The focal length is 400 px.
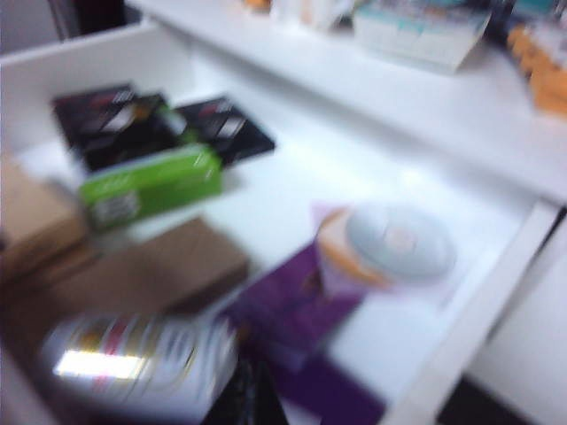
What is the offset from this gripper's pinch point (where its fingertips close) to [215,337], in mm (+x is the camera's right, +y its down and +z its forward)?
(-37, 43, 160)

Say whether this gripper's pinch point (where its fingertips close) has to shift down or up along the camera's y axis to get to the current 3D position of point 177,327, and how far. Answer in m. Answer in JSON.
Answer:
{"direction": "down", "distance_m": 0.038}

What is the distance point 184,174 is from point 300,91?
19.3 cm

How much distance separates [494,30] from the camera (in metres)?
0.51

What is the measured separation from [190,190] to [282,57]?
0.17 meters

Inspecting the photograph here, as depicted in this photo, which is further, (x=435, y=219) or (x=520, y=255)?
(x=435, y=219)

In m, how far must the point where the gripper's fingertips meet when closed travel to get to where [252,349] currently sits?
0.23

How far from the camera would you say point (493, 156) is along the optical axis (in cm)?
32.3

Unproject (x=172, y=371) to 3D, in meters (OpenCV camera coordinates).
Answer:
(-0.068, 0.094, 0.236)

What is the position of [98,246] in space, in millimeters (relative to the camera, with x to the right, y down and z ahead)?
(-194, 36, 414)

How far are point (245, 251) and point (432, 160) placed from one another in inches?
8.87

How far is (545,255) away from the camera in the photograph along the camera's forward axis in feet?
1.09

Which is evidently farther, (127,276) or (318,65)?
(318,65)

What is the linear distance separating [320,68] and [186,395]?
1.052ft

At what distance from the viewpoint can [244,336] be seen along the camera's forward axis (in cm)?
32.8

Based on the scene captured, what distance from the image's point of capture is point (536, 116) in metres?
0.37

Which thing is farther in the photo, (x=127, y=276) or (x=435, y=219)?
(x=435, y=219)

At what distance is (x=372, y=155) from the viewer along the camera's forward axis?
0.49 m

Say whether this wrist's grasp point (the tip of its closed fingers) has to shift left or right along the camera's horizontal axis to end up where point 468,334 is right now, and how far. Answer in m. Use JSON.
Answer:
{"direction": "right", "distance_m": 0.116}

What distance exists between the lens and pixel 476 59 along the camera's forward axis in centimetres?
46.1

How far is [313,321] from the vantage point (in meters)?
0.35

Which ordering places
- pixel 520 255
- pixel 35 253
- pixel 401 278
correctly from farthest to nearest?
pixel 401 278, pixel 35 253, pixel 520 255

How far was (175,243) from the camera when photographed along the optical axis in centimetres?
38.3

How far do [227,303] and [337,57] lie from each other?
0.916 ft

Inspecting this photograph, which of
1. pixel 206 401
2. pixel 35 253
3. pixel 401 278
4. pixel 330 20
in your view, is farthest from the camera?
pixel 330 20

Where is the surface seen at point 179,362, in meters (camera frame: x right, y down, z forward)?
(-0.065, 0.090, 0.239)

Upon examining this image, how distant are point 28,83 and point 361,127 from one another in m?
0.40
